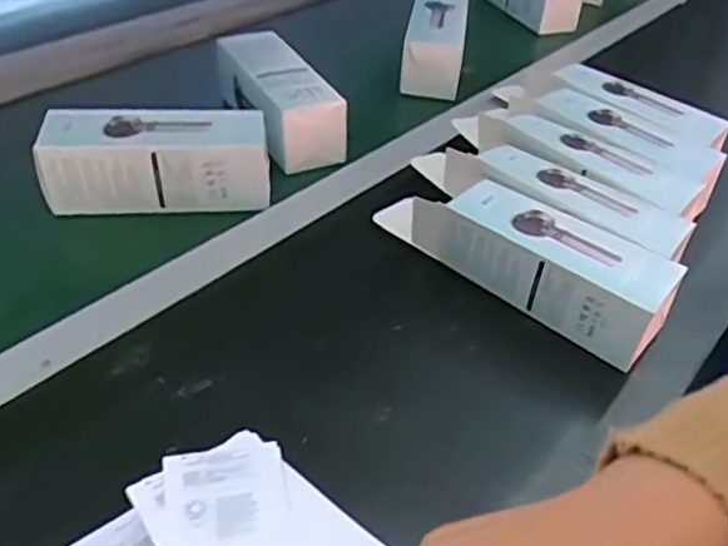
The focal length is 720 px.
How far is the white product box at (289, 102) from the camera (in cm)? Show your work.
Opposite edges: (228, 36), (334, 165)
Real span ≈ 15.1 cm
Apparent span = sqrt((334 - 228)^2 + (165 - 36)^2) = 167 px
Distance = focal length * real span / apparent span = 720 * 15.1 / 167 = 65.1 cm
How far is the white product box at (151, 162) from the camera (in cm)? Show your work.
Opposite edges: (34, 162), (269, 162)
Real span ≈ 18.2 cm
Apparent span = 269 - 34 = 235 px
Distance = focal length * real span / apparent span = 720 * 18.2 / 235 = 55.8 cm
